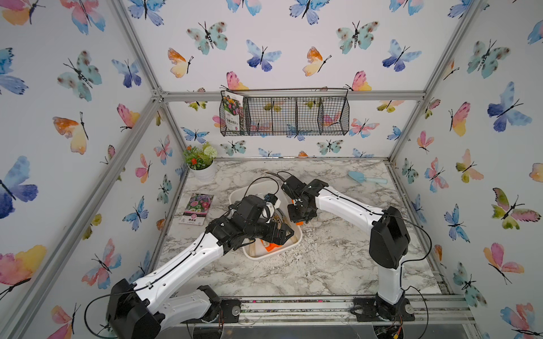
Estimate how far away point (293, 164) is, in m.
1.210
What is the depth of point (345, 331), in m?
0.720
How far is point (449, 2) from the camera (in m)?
0.718
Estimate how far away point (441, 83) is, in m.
0.891
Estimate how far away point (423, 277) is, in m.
0.828
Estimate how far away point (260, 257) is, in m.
0.810
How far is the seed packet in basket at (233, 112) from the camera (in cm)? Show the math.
Real size ~ 15.9 cm
Endpoints: (233, 93), (233, 131)
Size in pixels = 131 - 93 = 38 px
Focal length ~ 210 px
Distance = focal length * real size / size in pixels = 210 * 15.9 / 38 = 87.9 cm
